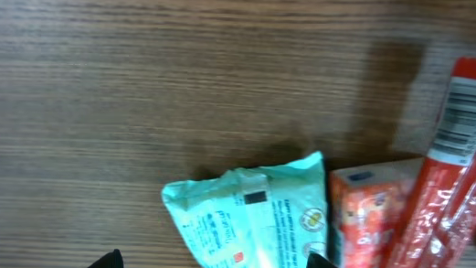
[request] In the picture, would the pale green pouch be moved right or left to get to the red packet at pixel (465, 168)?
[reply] right
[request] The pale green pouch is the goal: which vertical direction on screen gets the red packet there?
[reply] down
